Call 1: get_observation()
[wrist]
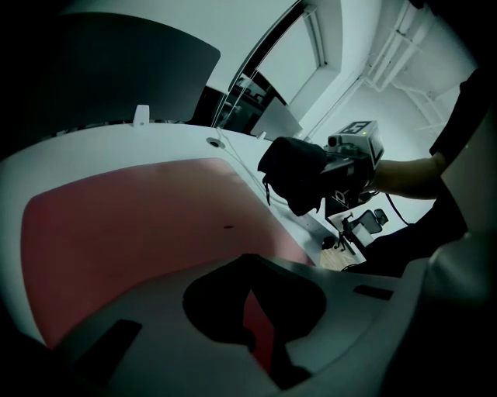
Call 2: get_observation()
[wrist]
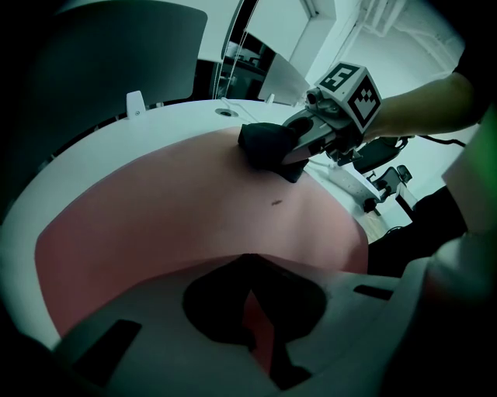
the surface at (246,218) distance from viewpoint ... 0.124 meters
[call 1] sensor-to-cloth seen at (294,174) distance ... 0.147 meters
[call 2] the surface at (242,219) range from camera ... 0.122 meters
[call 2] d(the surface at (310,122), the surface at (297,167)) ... 0.074 meters
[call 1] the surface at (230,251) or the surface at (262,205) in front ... the surface at (230,251)
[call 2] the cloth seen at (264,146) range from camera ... 0.142 meters
